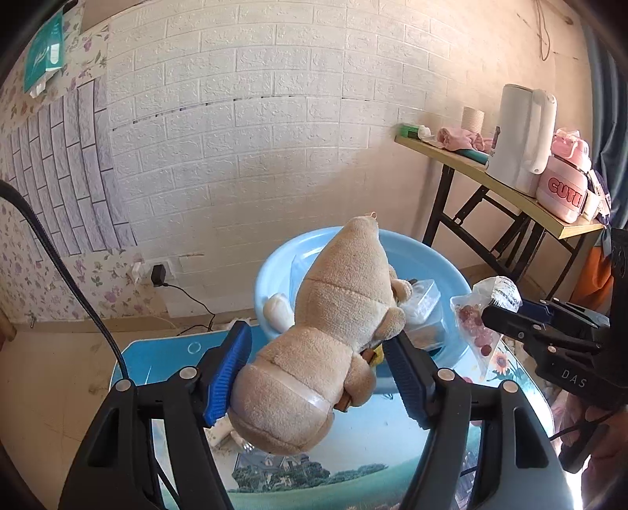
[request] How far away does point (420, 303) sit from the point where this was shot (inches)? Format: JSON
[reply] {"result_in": 9.0}
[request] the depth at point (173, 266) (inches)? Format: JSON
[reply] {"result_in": 29.5}
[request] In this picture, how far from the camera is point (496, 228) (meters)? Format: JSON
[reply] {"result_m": 1.086}
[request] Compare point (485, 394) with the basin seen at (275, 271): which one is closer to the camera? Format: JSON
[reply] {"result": "point (485, 394)"}
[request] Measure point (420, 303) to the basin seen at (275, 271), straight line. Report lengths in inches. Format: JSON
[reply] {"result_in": 6.5}
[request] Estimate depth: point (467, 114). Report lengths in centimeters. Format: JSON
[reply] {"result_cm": 53.4}
